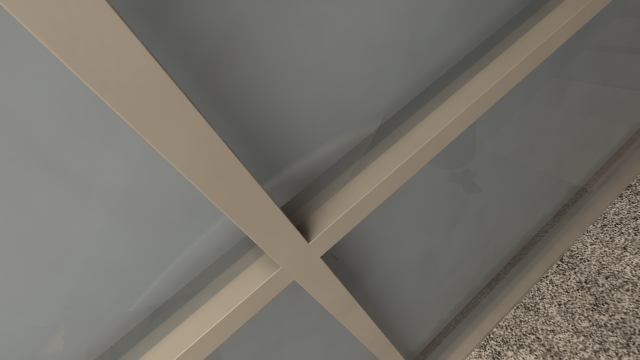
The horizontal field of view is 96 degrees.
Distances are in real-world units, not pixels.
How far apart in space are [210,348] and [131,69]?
43.7cm

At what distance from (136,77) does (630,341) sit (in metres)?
2.282

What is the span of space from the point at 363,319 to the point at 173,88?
2.202 ft

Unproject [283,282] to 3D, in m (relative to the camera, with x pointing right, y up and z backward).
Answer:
(-0.063, -0.177, -0.503)

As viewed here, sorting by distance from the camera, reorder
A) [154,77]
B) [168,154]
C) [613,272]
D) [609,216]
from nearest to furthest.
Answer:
[154,77], [168,154], [613,272], [609,216]

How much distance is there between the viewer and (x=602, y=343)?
149.2 cm

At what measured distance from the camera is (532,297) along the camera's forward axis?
1.734m

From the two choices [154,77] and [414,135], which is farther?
[414,135]

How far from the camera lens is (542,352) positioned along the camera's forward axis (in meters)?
1.559

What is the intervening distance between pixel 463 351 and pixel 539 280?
68.0 centimetres

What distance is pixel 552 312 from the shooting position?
5.419ft

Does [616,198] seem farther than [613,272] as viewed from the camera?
Yes

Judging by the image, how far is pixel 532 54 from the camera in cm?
59.4

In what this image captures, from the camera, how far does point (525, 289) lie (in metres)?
1.638

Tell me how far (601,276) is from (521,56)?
5.936 ft

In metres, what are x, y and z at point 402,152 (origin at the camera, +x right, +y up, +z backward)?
(0.155, 0.052, -0.546)

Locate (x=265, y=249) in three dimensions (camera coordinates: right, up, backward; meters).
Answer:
(-0.084, -0.107, -0.446)

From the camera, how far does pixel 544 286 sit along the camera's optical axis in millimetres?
1746

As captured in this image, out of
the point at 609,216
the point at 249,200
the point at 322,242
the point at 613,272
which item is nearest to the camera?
the point at 249,200

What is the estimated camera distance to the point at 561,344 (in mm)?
1550

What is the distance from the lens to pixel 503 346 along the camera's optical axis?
5.378 ft

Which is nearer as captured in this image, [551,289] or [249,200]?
[249,200]

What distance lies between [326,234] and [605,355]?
188.4 cm
